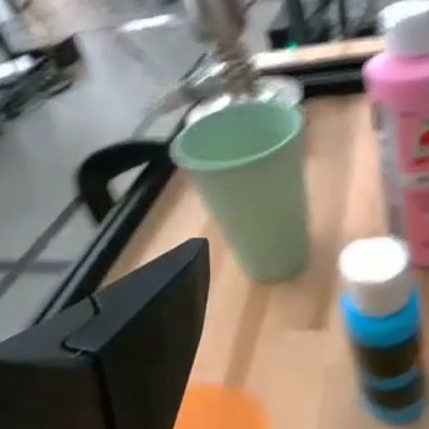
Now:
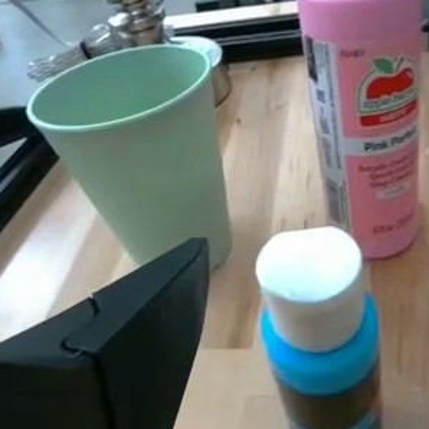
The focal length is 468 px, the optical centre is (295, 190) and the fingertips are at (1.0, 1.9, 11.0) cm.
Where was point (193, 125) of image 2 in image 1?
[288, 166]
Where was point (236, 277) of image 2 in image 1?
[315, 279]
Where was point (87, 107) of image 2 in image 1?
[212, 149]
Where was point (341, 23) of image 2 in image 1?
[399, 94]
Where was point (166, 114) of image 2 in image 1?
[274, 160]
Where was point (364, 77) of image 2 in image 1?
[417, 130]
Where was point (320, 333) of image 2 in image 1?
[379, 304]
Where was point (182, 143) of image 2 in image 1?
[282, 179]
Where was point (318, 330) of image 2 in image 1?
[378, 302]
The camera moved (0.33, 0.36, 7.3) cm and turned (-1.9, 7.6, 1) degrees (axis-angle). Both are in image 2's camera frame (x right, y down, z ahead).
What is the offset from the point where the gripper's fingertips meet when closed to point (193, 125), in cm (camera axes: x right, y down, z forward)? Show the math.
Match in image 1: (288, 166)
Lens distortion: small
With the camera's turn undone = (288, 166) rotated by (1.9, -7.6, -1) degrees = (225, 151)
Disparity in x = 225 - 193 = 32 px
Pixels from centre = 225 - 295 = -70 px
Depth = (focal length · move right - pixels from centre · move ahead) / disparity = (468 · 0.33 - (-70) · 7.3) / 32 = (154.44 - (-511)) / 32 = 665.44 / 32 = 20.8 cm
Right of the camera = (x - centre x) · depth / focal length = (193 - 295) · 20.8 / 468 = -4.5 cm
Down from the camera = (y - centre y) · depth / focal length = (125 - 190) · 20.8 / 468 = -2.9 cm
From the fingertips = (right, down, depth) - fingertips = (-4.5, -2.9, 20.8) - (1.0, 1.9, 11.0) = (-5.5, -4.8, 9.8) cm
Would the fingertips close on that exact spot? no
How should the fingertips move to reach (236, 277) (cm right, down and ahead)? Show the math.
Match in image 1: (315, 279)
Lens distortion: small
With the camera's turn undone = (315, 279) rotated by (1.9, -7.6, -1) degrees = (254, 263)
Disparity in x = 254 - 236 = 18 px
Pixels from centre = 254 - 295 = -41 px
Depth = (focal length · move right - pixels from centre · move ahead) / disparity = (468 · 0.33 - (-41) · 7.3) / 18 = (154.44 - (-299.3)) / 18 = 453.74 / 18 = 25.2 cm
Right of the camera = (x - centre x) · depth / focal length = (236 - 295) · 25.2 / 468 = -3.2 cm
Down from the camera = (y - centre y) · depth / focal length = (277 - 190) · 25.2 / 468 = 4.7 cm
From the fingertips = (right, down, depth) - fingertips = (-3.2, 4.7, 25.2) - (1.0, 1.9, 11.0) = (-4.2, 2.8, 14.2) cm
Would the fingertips close on that exact spot? no
